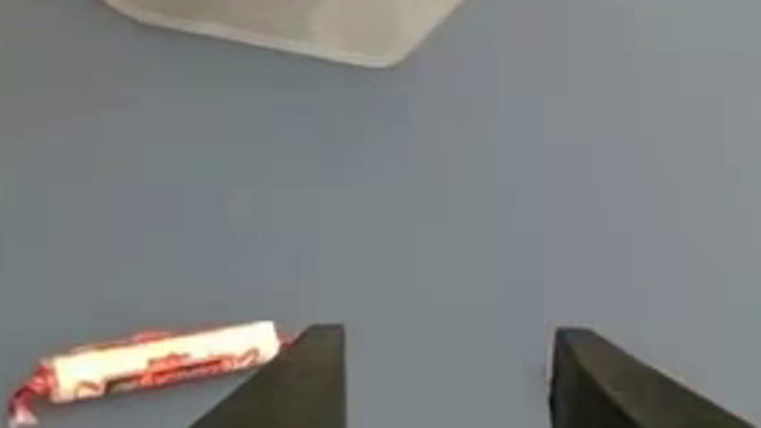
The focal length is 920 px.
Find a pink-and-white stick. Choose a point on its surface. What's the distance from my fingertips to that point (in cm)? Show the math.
Where the fingertips would meet: at (457, 356), depth ~ 10.9 cm
Pink-and-white stick: at (156, 367), depth ~ 24.8 cm
Forward = object depth - fingertip depth = 24.8 - 10.9 = 13.9 cm
Right of the fingertips ~ -6.8 cm
Down from the fingertips ~ 2.7 cm
Straight-line distance = sqrt(forward**2 + right**2 + down**2) = sqrt(13.9**2 + (-6.8)**2 + 2.7**2) = 15.7 cm
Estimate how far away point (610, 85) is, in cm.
39.2
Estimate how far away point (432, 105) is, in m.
0.35
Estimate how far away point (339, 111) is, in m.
0.33
